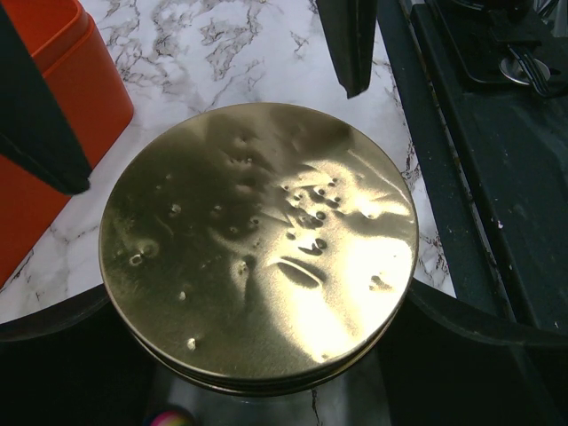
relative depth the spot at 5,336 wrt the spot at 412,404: -2.9cm
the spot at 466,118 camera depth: 20.8cm
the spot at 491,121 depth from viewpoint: 20.5cm
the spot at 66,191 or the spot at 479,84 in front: The spot at 66,191
